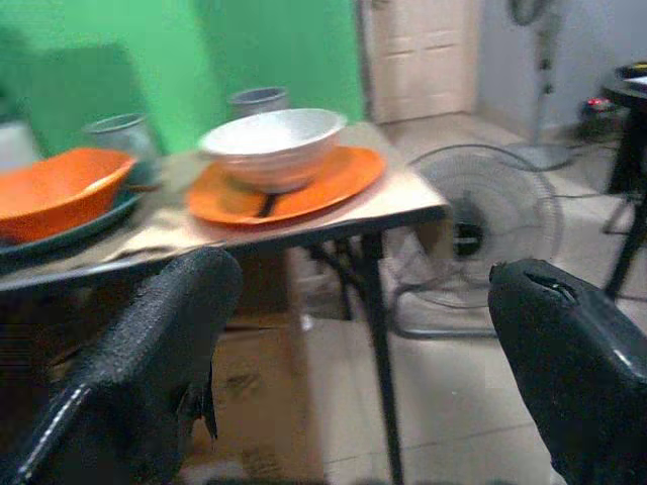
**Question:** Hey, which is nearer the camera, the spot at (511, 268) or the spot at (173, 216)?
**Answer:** The spot at (511, 268)

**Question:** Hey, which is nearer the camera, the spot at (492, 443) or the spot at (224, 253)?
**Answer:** The spot at (224, 253)

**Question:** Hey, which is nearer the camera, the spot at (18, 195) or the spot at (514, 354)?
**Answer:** The spot at (514, 354)

